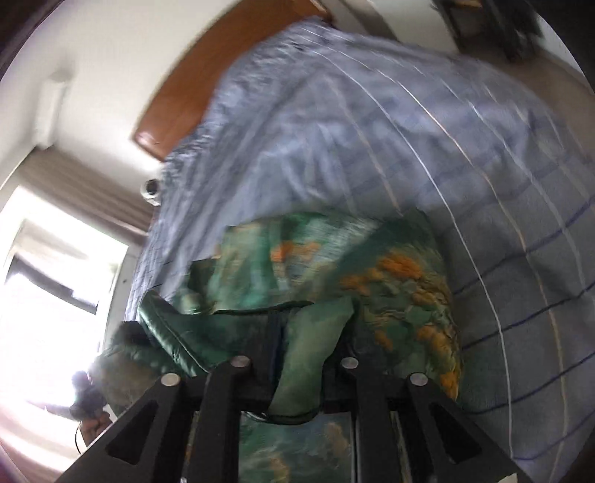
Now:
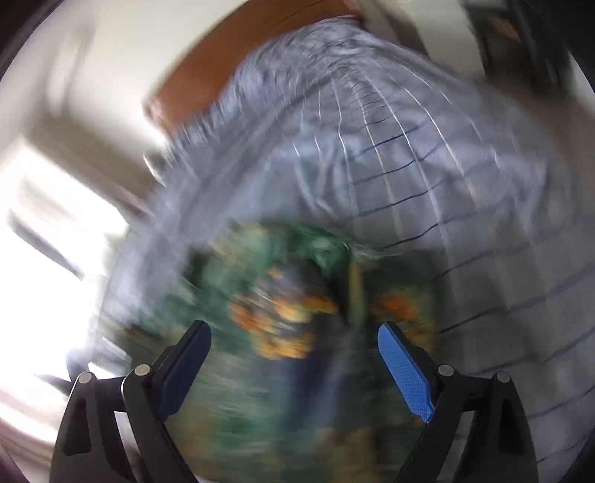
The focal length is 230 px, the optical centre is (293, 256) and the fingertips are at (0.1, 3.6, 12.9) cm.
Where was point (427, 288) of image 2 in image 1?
[432, 245]
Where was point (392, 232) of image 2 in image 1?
[385, 201]
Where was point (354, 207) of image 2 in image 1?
[344, 186]
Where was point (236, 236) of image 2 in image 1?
[229, 237]
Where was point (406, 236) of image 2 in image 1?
[400, 200]
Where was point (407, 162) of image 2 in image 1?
[388, 133]
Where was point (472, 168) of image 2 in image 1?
[455, 125]
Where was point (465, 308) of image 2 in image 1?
[478, 260]
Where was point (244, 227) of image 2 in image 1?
[237, 227]
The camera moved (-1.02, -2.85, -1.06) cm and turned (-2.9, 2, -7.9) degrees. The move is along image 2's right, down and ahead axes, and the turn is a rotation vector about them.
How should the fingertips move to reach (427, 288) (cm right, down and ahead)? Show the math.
Same point in image 1: (432, 245)
Lens distortion: too large to triangulate
Depth by eye ≈ 17.3 cm
Right of the camera ≈ 11.7 cm
Down from the camera ≈ 2.7 cm
Offset = (right, down, depth) - fingertips = (11.7, 2.7, 17.3) - (0.1, 3.6, 12.9) = (11.6, -0.9, 4.4) cm
Between the fingers? no
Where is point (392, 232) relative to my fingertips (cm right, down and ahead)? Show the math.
Same point in image 1: (385, 201)
Lens distortion: small
Corrected for the turn = (385, 201) rotated by (2.9, -2, 7.9) degrees = (384, 202)
Parallax in y = 202 - 232 = -30 px
Pixels from centre = 202 - 256 = -54 px
Depth = (focal length · move down - pixels from centre · move ahead) / parallax = (230 · (-2.85) - (-54) · (-1.06)) / (-30) = (-655.5 - 57.24) / (-30) = -712.74 / (-30) = 23.8 cm
Right of the camera ≈ 11.1 cm
Down from the camera ≈ -2.7 cm
Offset = (right, down, depth) - fingertips = (11.1, -2.7, 23.8) - (0.1, 3.6, 12.9) = (11.0, -6.3, 10.9) cm
Between the fingers? no
